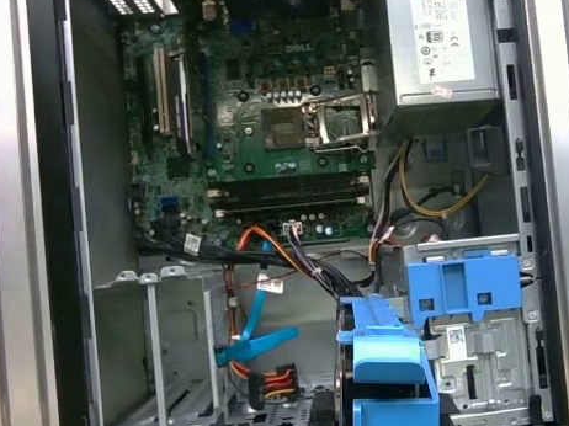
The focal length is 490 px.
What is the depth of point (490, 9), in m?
0.370
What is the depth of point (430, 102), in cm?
37.1
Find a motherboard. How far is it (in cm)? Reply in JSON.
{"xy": [253, 113], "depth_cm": 50.4}
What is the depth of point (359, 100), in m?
0.490
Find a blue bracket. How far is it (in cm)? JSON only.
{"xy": [477, 283], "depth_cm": 35.3}
